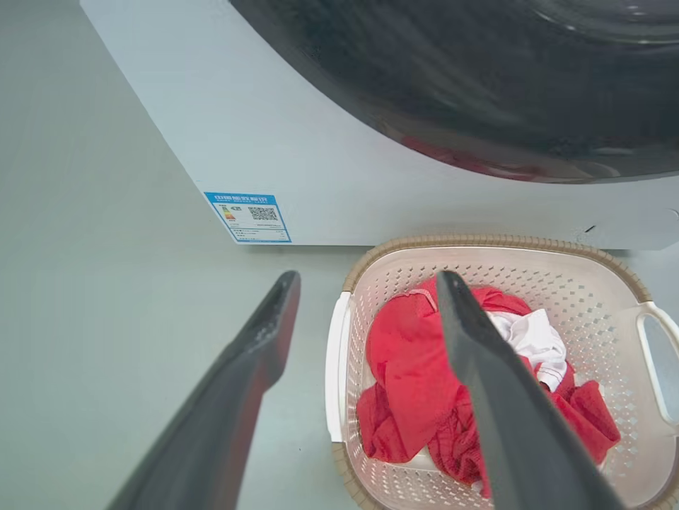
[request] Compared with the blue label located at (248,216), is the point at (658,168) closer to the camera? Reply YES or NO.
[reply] YES
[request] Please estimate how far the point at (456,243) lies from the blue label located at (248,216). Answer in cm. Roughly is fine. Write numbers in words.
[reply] twenty-four centimetres
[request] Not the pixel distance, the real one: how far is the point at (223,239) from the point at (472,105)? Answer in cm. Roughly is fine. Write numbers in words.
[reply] thirty-nine centimetres
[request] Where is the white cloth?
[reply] The white cloth is in the basket, next to the red fabric.
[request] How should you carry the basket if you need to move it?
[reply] Hold it firmly by its side handles and keep it level so nothing falls out.
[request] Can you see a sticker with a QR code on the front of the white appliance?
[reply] Yes, near its lower corner.
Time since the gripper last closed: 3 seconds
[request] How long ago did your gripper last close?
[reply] My gripper last closed 3 seconds ago.
